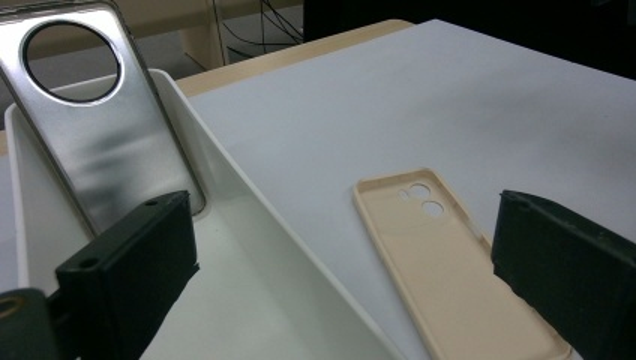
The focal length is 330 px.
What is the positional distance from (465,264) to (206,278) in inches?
7.23

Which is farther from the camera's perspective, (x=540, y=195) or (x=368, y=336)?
(x=540, y=195)

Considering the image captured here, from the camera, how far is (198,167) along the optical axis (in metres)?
0.259

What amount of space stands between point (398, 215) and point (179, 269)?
0.210m

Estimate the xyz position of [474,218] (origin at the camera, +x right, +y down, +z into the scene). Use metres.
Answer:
(0.129, 0.031, 0.266)

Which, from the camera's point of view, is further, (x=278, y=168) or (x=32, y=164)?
(x=278, y=168)

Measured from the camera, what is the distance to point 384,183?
0.957 feet

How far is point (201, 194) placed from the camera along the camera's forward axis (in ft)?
0.850

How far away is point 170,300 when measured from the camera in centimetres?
8.0

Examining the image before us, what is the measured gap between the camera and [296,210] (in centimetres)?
27.0

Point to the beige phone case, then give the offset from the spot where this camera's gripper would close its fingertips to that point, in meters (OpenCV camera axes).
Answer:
(452,263), offset (0.088, 0.053, 0.122)

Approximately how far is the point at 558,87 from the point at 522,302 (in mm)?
361

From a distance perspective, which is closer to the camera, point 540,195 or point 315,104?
point 540,195

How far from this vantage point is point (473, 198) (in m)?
0.284

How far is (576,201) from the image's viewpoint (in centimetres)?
28.5

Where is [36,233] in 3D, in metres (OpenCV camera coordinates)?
(-0.129, 0.024, 0.148)

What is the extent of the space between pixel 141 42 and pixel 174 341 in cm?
255.9

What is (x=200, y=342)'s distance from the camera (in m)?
0.191
